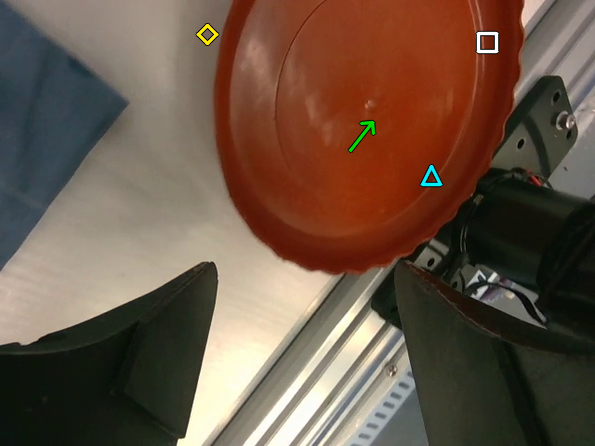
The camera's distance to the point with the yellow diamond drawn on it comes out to 13.5 cm.
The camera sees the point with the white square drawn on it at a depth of 20.1 cm.
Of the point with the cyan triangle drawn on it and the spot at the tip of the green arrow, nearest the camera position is the spot at the tip of the green arrow.
